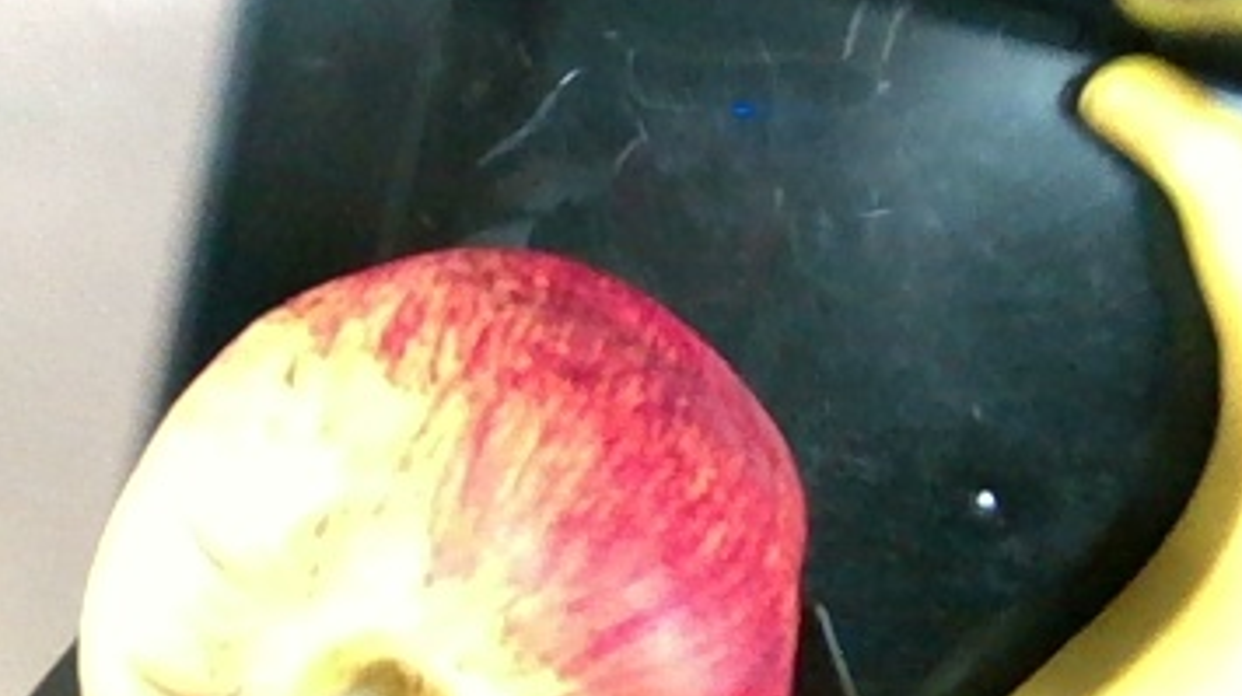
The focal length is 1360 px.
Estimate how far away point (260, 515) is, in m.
0.121
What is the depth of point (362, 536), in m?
0.120
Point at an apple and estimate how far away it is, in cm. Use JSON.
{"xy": [446, 617], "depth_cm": 12.0}
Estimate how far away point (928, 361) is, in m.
0.302
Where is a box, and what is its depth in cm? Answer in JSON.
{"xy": [568, 89], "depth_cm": 31.1}
